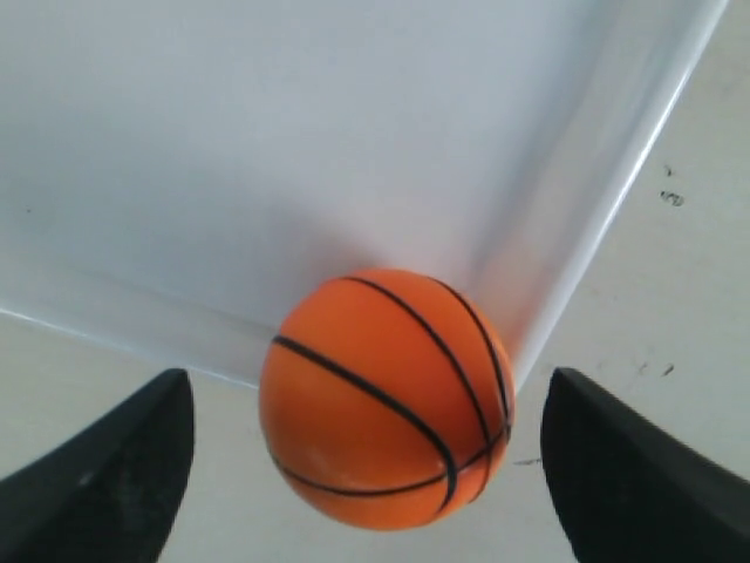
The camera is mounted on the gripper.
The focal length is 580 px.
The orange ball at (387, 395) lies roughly 0.010 metres from the fingertips.
